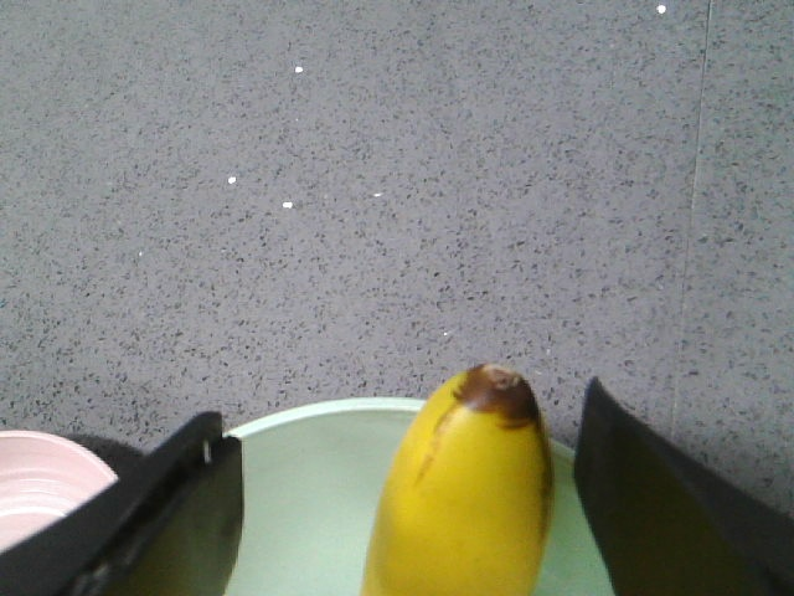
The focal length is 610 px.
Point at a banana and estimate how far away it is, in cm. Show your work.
Pixel: (464, 508)
Endpoints: (389, 472), (551, 504)
Span in the image = √((551 − 389)² + (504 − 472)²) = 165 px
Actual span ≈ 3.6 cm
Distance from the camera = focal length × actual span ÷ span in the image = 610 × 3.6 ÷ 165 = 13.3 cm
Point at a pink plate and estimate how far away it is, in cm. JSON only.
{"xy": [51, 474], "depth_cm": 27.2}
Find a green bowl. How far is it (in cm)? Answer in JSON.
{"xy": [318, 458], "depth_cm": 19.3}
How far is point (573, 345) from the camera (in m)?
0.265
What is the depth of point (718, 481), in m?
0.084
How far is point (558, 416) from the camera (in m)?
0.250
